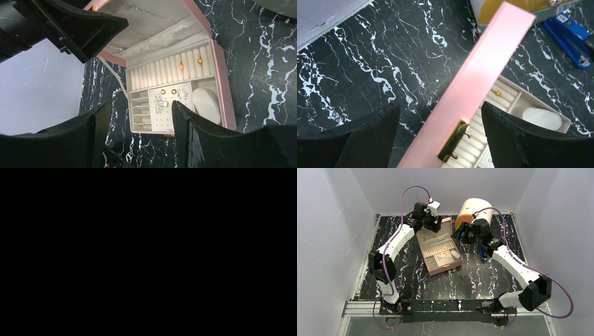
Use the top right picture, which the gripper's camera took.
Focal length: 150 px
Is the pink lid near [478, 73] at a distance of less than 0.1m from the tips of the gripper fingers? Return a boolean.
True
